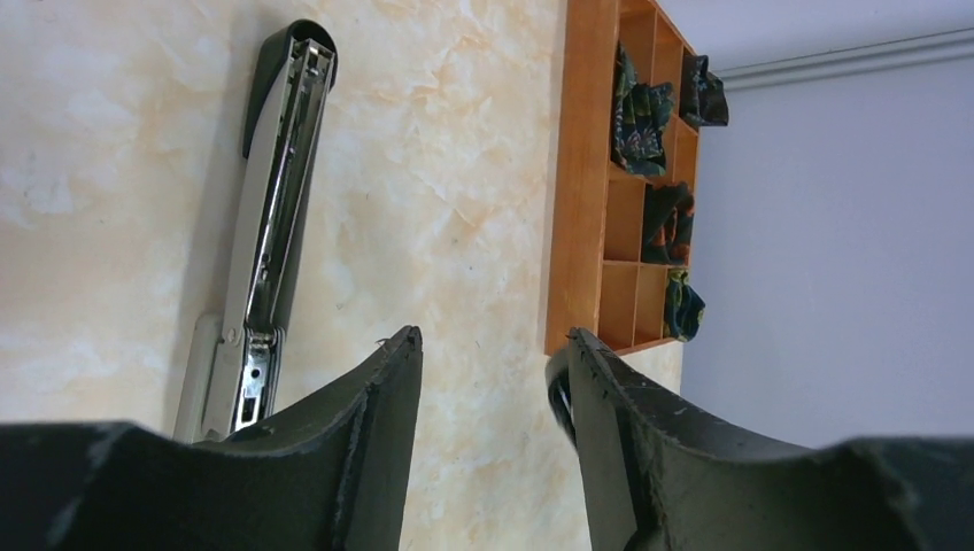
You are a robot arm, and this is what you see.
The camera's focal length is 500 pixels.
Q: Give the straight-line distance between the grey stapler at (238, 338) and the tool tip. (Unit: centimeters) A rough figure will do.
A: 12 centimeters
